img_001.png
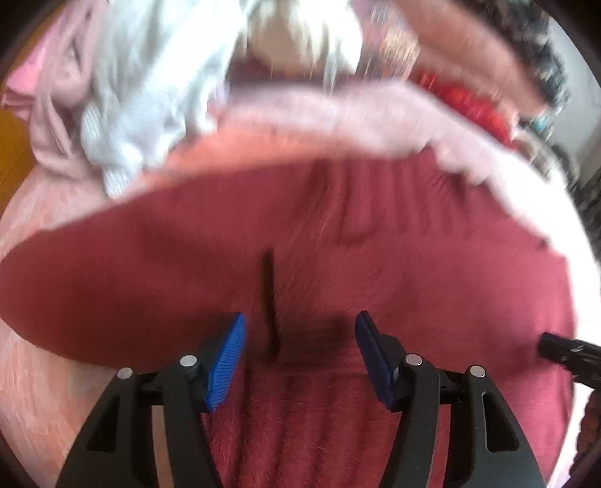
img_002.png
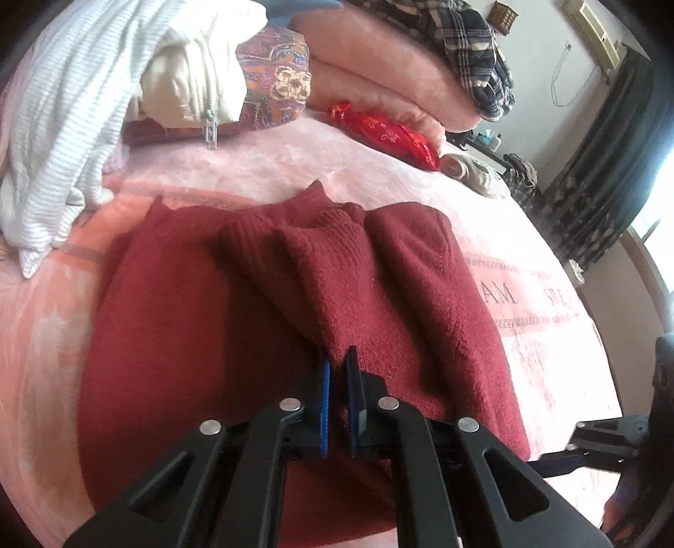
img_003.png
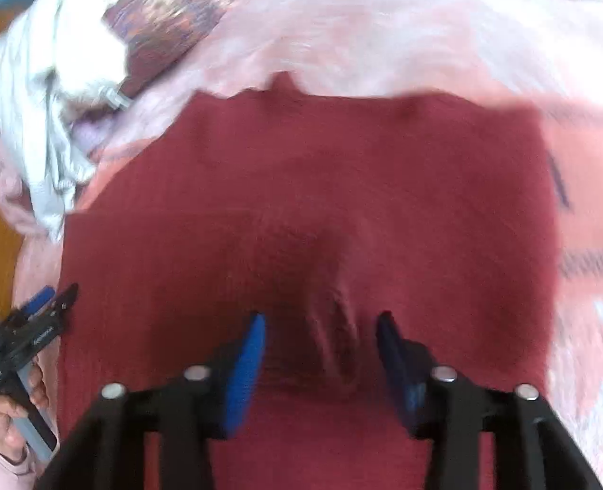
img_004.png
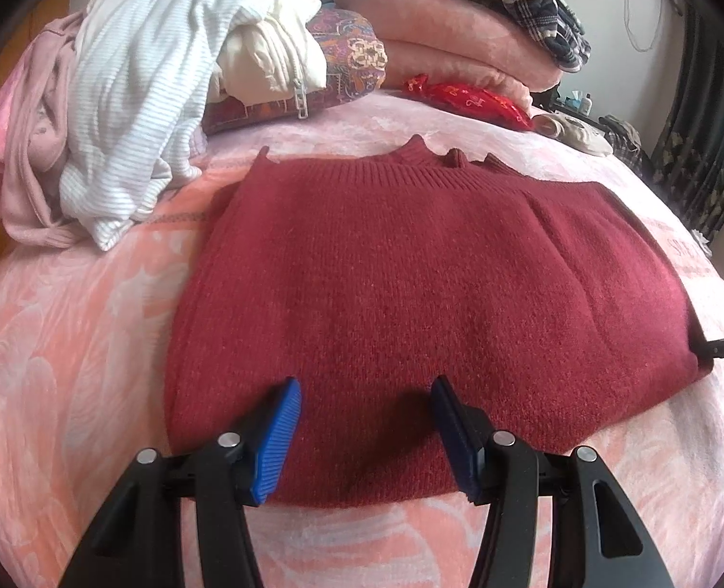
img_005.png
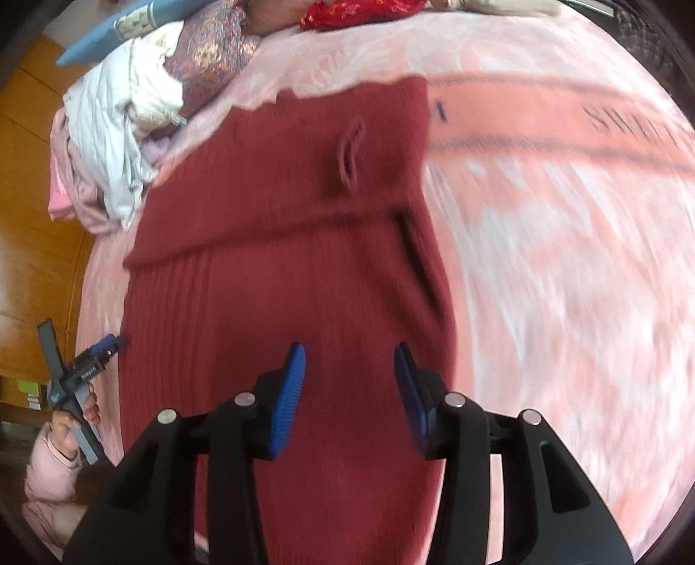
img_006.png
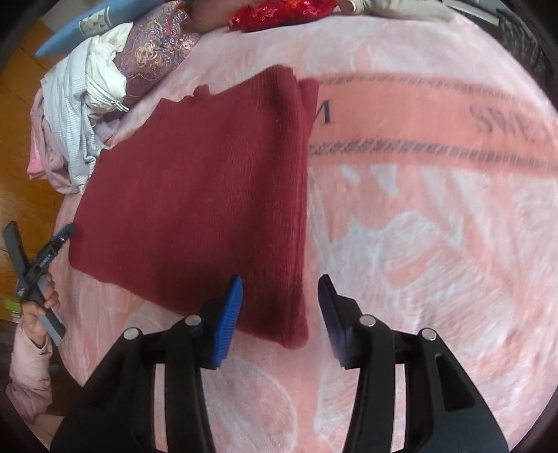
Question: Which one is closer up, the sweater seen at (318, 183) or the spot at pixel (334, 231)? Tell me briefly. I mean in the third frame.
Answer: Going with the spot at pixel (334, 231).

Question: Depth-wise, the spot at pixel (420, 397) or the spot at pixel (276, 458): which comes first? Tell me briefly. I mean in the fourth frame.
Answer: The spot at pixel (276, 458), by the look of it.

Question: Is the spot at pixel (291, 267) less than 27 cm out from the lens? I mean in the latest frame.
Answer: Yes

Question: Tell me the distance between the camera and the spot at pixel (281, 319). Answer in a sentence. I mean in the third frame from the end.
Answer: The spot at pixel (281, 319) sits about 14.2 cm away.

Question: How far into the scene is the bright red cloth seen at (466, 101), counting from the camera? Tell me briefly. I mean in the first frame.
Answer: 33.2 cm from the camera.

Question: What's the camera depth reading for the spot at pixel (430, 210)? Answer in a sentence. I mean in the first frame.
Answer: I'd estimate 17.8 cm.

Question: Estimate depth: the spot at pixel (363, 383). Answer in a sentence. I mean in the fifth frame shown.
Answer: It's about 17.1 cm away.

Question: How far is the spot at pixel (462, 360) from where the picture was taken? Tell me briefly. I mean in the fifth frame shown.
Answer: Depth: 15.7 cm.

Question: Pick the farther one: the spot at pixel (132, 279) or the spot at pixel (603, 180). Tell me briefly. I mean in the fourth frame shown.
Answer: The spot at pixel (603, 180).

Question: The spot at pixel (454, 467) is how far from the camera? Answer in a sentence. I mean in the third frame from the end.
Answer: The camera is 7.9 cm from the spot at pixel (454, 467).

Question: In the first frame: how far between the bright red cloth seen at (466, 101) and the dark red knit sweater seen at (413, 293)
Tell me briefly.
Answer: approx 52.6 cm

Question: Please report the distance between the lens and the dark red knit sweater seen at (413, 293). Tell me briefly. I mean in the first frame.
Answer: 14.0 cm or so.

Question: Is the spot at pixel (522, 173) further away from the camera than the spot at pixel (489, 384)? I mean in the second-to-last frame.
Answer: Yes

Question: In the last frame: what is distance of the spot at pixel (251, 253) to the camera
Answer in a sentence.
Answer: That's 16.1 cm.

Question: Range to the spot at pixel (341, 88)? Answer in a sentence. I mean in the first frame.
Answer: I'd estimate 30.9 cm.

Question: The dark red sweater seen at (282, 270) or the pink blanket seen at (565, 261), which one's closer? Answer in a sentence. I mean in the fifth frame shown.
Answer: The closer one is the pink blanket.

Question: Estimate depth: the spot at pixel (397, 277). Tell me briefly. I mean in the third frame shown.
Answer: 13.8 cm, roughly.

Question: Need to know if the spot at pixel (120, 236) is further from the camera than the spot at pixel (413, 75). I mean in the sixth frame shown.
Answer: Yes

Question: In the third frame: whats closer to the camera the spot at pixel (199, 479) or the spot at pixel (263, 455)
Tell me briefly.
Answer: Looks like the spot at pixel (199, 479).

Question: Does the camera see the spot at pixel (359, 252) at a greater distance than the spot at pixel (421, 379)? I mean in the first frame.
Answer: Yes

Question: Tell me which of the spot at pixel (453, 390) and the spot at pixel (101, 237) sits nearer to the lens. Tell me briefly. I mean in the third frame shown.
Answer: The spot at pixel (453, 390).

